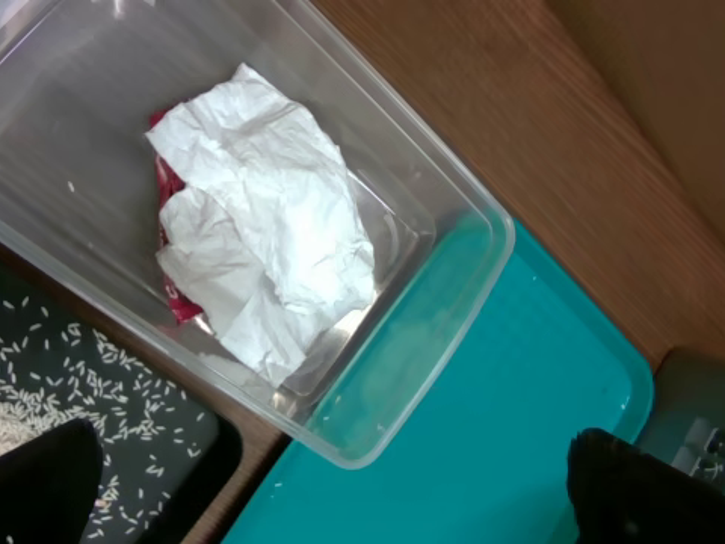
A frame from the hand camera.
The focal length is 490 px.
1. Which of these is closer to the viewer: pixel column 313, row 37 or pixel column 624, row 242?
Pixel column 313, row 37.
2. How far back from the lens is pixel column 586, row 126, in mm?
478 mm.
3. Can you measure pixel column 624, row 242 to pixel column 183, row 284, in mm?
432 mm.
